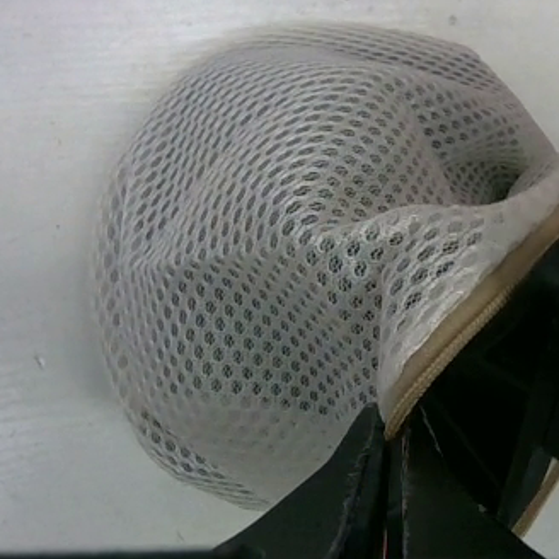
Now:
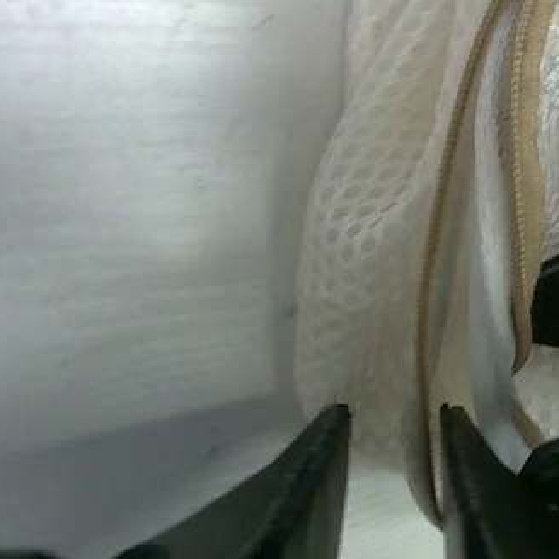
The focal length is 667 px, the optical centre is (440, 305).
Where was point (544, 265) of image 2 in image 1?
moved
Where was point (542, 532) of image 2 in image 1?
on the gripper
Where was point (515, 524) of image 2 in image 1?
on the gripper
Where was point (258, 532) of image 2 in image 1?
on the gripper
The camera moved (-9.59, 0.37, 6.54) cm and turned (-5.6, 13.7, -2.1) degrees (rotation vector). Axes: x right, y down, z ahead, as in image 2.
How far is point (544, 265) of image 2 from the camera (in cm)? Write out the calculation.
Same point in image 1: it moved, so can't triangulate
Estimated depth ≈ 13.4 cm
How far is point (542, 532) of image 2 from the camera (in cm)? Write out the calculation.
Same point in image 1: it moves with the camera, so can't triangulate
Estimated depth ≈ 8.0 cm
